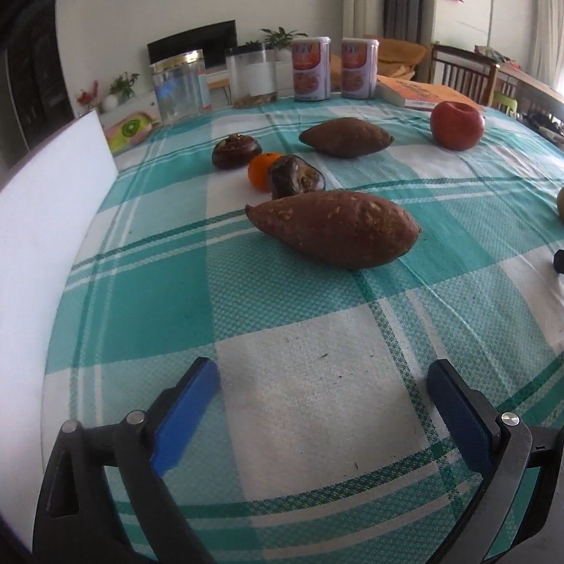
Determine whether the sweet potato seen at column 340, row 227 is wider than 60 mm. No
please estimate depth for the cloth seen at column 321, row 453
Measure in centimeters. 9.1 cm
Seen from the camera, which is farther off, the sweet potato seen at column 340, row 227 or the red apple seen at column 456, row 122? The red apple
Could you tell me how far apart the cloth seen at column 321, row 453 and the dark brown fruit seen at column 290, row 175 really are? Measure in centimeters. 15.2 cm
